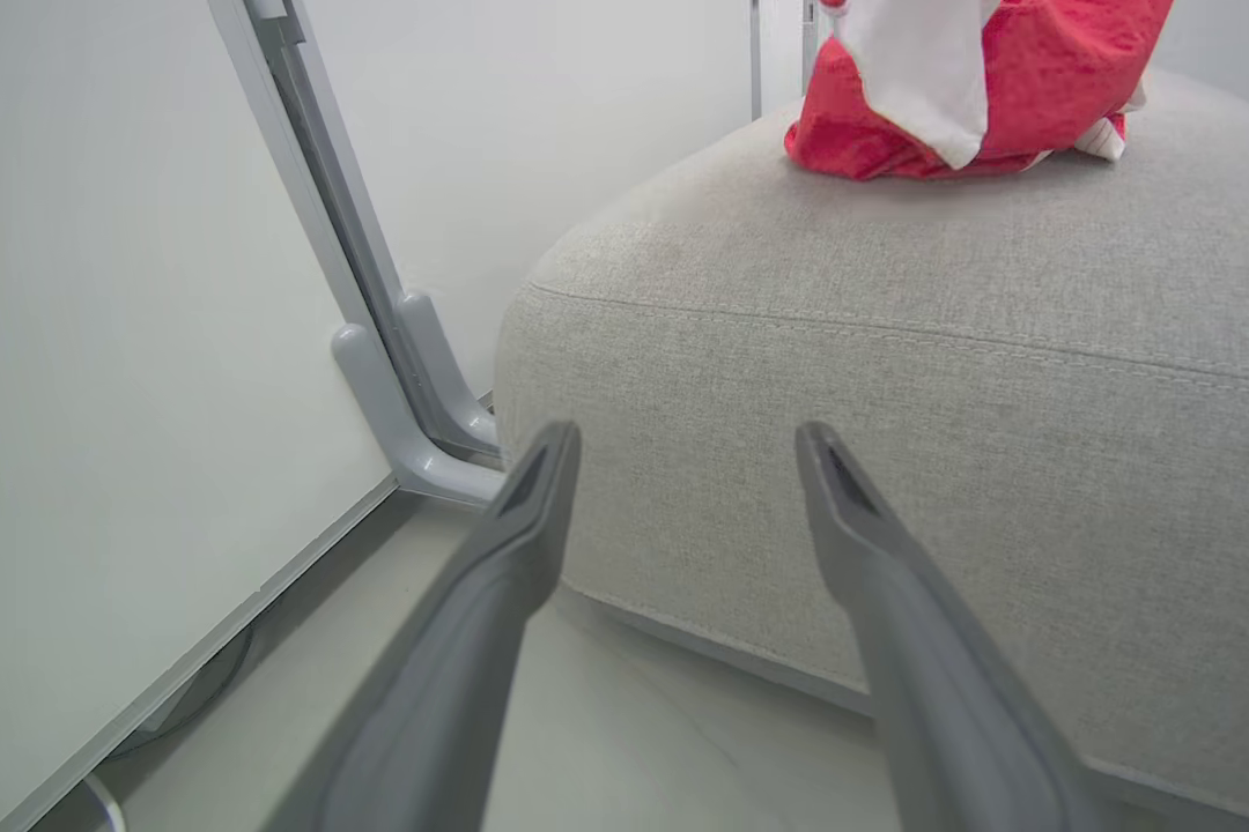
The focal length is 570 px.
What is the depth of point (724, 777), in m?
0.404
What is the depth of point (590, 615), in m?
0.525
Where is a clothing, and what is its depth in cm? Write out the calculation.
Pixel: (1052, 81)
Opposite edges: (806, 90), (1143, 90)
Apparent size = 1143 − 806 = 337 px
True size ≈ 16.6 cm
Depth = focal length × true size / apparent size = 570 × 16.6 / 337 = 28.1 cm
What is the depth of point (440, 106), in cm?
57.4
